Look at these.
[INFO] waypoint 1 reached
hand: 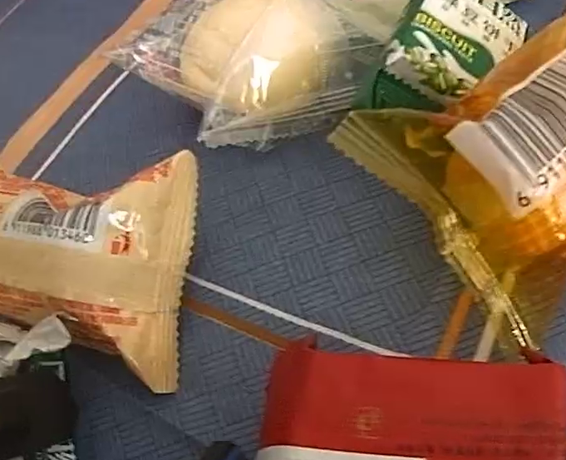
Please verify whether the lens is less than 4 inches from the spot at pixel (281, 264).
No.
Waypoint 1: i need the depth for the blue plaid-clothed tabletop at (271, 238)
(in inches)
6.3 inches.
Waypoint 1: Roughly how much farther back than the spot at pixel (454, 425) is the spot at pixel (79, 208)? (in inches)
1.9 inches.
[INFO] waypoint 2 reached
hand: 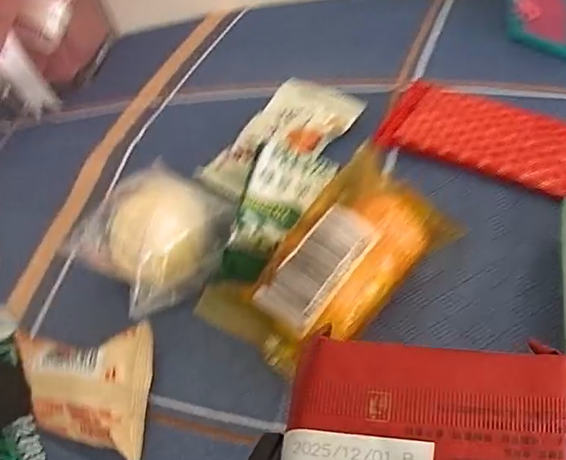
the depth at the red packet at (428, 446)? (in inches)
3.5 inches.
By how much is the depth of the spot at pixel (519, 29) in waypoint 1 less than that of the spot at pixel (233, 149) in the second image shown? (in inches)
5.6 inches.
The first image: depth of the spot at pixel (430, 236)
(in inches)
5.8 inches.
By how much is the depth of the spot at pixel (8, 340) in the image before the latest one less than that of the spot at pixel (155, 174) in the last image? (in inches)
5.7 inches.
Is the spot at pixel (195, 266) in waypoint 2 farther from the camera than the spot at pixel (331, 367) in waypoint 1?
Yes.
